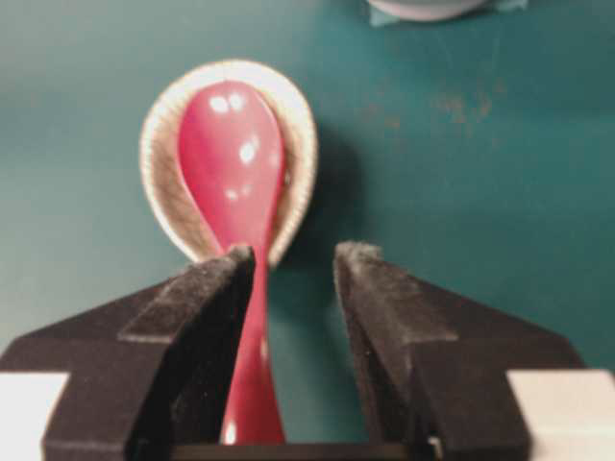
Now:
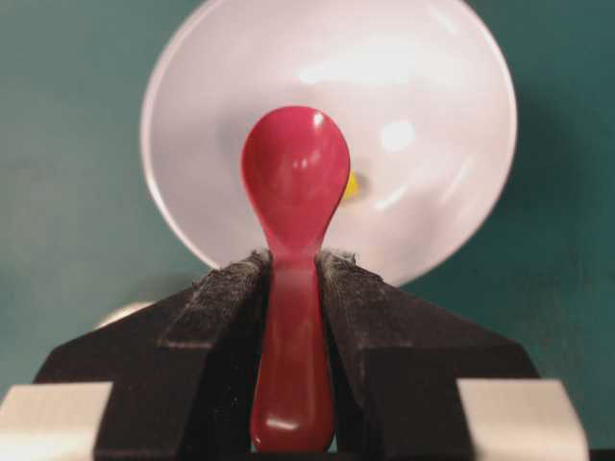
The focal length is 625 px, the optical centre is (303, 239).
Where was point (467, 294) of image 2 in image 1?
[607, 56]
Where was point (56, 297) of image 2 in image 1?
[111, 103]
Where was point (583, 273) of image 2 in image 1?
out of view
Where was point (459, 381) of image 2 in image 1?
on the gripper
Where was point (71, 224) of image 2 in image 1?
[133, 39]
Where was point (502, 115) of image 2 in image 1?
out of view
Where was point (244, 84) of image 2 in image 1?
out of view
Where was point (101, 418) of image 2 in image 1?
on the gripper
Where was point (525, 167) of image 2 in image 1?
out of view
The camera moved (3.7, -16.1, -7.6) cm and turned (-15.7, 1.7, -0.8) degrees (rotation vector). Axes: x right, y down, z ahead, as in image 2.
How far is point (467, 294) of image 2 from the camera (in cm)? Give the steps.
In image 1: (607, 56)
Lens distortion: small
With the camera's turn undone = (607, 56) rotated by (15.7, -1.7, 0.8) degrees = (626, -142)
Disparity in y = -142 − 294 = -436 px
Pixels from centre = -142 − 239 = -381 px
Depth = (focal length × move down − pixels from centre × move ahead) ÷ disparity = (625 × (-16.1) − (-381) × (-7.6)) ÷ (-436) = (-10062.5 − 2895.6) ÷ (-436) = -12958.1 ÷ (-436) = 29.7 cm
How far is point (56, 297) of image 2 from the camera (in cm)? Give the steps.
In image 1: (111, 103)
Lens distortion: small
With the camera's turn undone = (111, 103) rotated by (15.7, -1.7, 0.8) degrees = (72, -99)
Disparity in y = -99 − 297 = -396 px
Pixels from centre = -99 − 239 = -338 px
Depth = (focal length × move down − pixels from centre × move ahead) ÷ disparity = (625 × (-16.1) − (-338) × (-7.6)) ÷ (-396) = (-10062.5 − 2568.8) ÷ (-396) = -12631.3 ÷ (-396) = 31.9 cm
